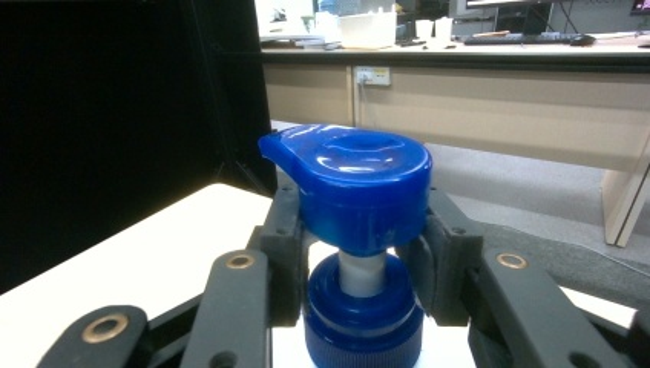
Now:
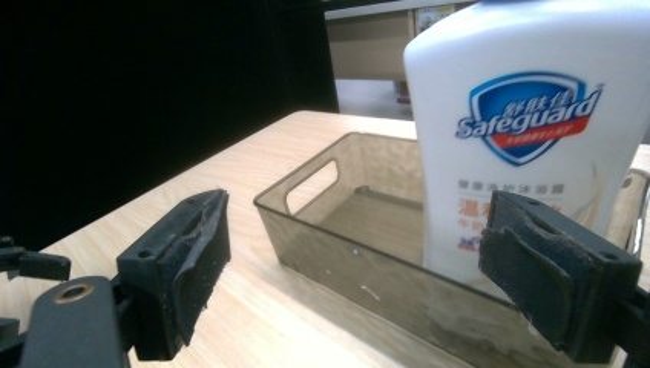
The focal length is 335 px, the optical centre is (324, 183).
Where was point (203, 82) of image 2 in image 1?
[124, 119]
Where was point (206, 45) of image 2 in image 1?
[131, 81]
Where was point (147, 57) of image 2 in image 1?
[57, 90]
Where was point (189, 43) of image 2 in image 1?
[111, 78]
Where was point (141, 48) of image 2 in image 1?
[49, 80]
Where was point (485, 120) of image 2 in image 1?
out of view
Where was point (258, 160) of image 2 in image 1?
[153, 253]
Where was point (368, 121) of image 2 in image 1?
hidden
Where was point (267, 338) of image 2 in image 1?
out of view
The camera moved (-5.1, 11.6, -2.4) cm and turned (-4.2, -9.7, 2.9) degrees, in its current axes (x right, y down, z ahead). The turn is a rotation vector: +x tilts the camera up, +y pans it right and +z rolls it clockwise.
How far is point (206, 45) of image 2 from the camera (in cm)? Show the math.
Same point in image 1: (131, 81)
Lens distortion: small
Without the rotation = (131, 81) rotated by (4.2, 9.7, -2.9) degrees = (192, 71)
Disparity in y = 71 - 45 = 26 px
Pixels from centre = 71 - 183 = -112 px
Depth = (focal length × move down - pixels from centre × move ahead) / disparity = (335 × 11.6 - (-112) × (-2.4)) / 26 = (3886 - 268.8) / 26 = 3617.2 / 26 = 139.1 cm
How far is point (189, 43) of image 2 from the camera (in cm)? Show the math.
Same point in image 1: (111, 78)
Lens distortion: small
Without the rotation = (111, 78) rotated by (4.2, 9.7, -2.9) degrees = (175, 70)
Disparity in y = 70 - 43 = 27 px
Pixels from centre = 70 - 183 = -113 px
Depth = (focal length × move down - pixels from centre × move ahead) / disparity = (335 × 11.6 - (-113) × (-2.4)) / 27 = (3886 - 271.2) / 27 = 3614.8 / 27 = 133.9 cm
